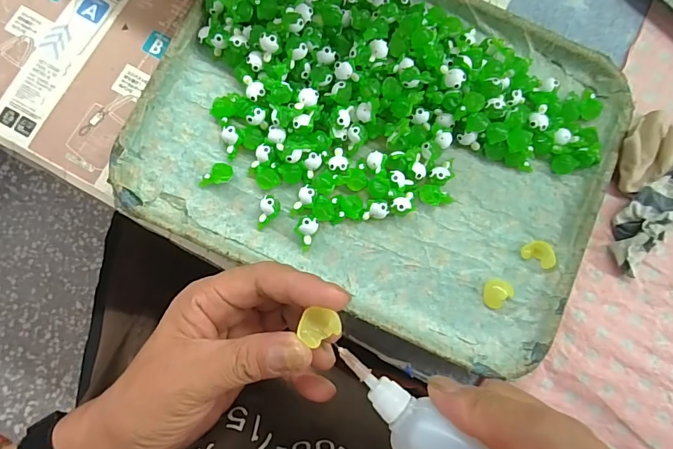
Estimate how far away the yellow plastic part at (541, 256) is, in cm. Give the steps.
Edges: (521, 247), (556, 264)
True span ≈ 2.9 cm
Span in pixels = √((556 − 521)² + (264 − 247)²) = 39 px
Focal length ≈ 420 px
Distance = focal length × true span ÷ span in pixels = 420 × 2.9 ÷ 39 = 31.2 cm
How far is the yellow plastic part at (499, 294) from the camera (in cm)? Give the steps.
Edges: (482, 293), (513, 293)
True span ≈ 2.4 cm
Span in pixels = 513 − 482 = 31 px
Distance = focal length × true span ÷ span in pixels = 420 × 2.4 ÷ 31 = 32.5 cm
